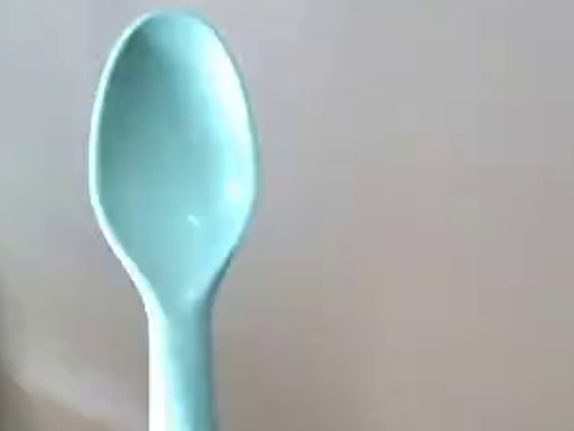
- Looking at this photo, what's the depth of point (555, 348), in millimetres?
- 341 millimetres
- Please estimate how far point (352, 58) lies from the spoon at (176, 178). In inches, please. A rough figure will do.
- 7 inches
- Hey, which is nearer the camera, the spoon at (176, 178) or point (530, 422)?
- The spoon at (176, 178)
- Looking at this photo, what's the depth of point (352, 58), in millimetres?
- 303 millimetres
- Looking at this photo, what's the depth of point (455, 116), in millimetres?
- 298 millimetres
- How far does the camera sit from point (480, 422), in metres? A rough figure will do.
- 0.39 metres
